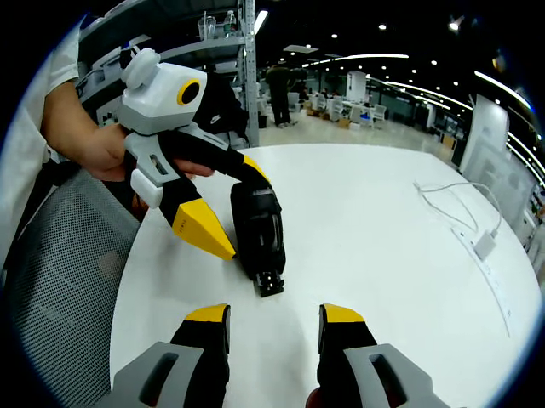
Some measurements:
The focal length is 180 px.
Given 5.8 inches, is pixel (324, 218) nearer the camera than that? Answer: no
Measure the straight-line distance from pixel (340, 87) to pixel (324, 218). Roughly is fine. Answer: 226 inches
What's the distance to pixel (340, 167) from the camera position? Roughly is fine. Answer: 15 inches
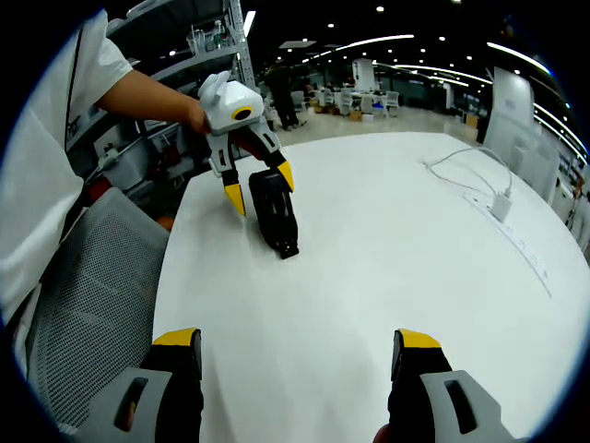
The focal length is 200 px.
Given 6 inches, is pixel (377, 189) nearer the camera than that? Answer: no
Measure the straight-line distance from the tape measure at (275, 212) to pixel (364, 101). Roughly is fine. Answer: 153 inches
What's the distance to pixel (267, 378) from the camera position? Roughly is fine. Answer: 5 inches
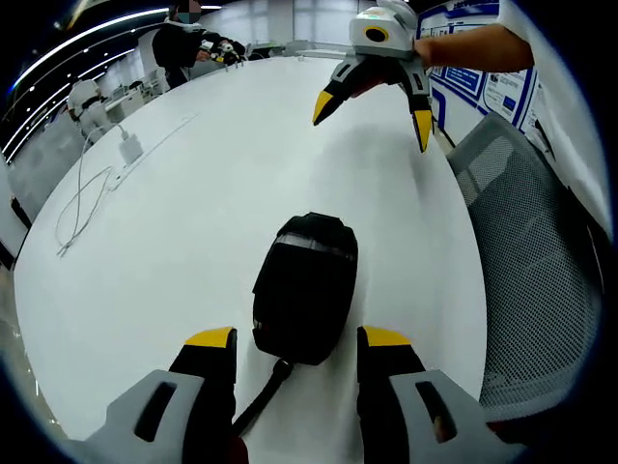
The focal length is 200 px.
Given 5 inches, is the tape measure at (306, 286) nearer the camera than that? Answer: yes
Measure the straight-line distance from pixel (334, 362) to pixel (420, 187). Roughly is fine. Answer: 10 inches
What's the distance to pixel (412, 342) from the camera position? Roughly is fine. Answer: 5 inches
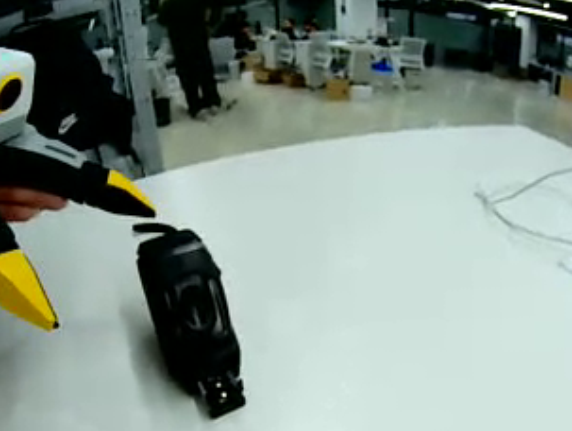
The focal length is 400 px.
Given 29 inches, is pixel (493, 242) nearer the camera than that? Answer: yes
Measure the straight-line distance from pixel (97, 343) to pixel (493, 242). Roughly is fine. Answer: 15 inches
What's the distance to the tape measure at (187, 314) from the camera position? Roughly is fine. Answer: 9 inches
